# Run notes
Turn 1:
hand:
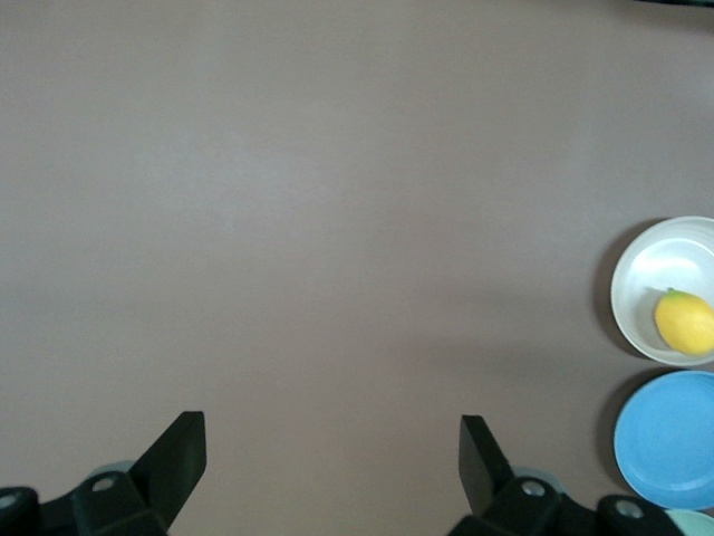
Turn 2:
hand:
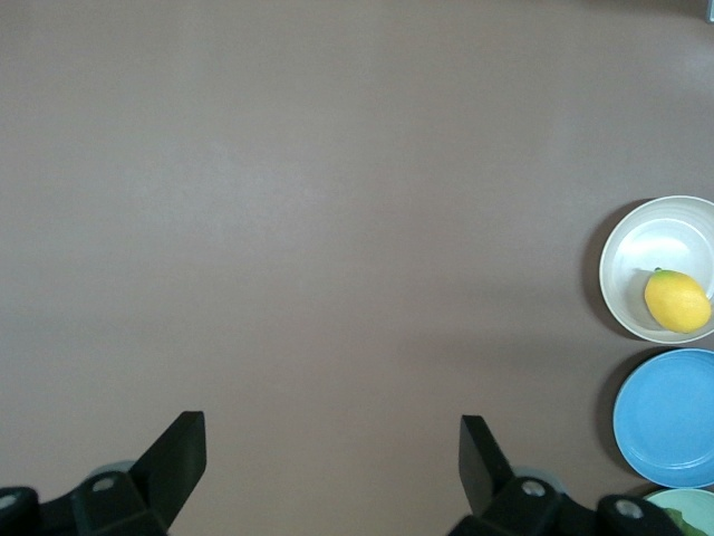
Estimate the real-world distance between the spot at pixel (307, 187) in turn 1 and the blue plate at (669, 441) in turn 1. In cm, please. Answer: ~62.2 centimeters
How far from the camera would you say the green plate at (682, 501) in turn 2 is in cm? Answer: ~60.4 centimeters
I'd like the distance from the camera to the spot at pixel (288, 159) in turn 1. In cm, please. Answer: ~59.1 centimeters
